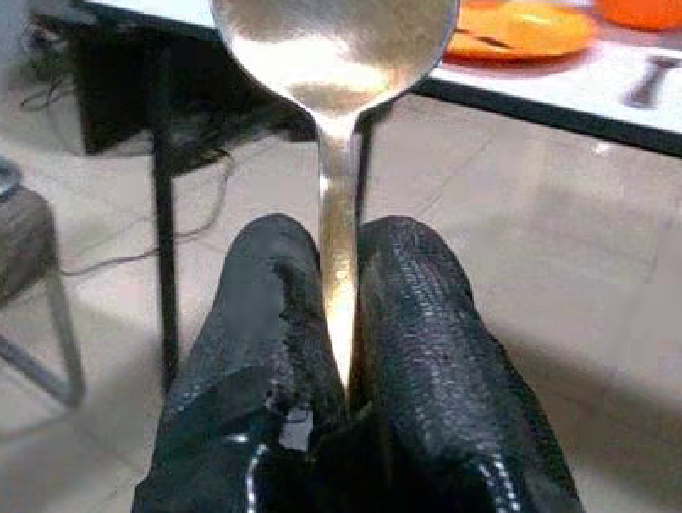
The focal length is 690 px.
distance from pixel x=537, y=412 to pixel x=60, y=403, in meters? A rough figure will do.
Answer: Around 1.19 meters.
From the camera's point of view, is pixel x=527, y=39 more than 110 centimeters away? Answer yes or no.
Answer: No
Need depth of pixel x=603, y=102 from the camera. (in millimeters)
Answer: Somewhere near 546 millimeters.
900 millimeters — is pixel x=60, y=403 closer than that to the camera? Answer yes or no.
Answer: No
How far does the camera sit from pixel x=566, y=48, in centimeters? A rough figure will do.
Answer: It's 64 centimeters away.
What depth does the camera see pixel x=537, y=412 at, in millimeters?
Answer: Roughly 66 millimeters from the viewpoint.
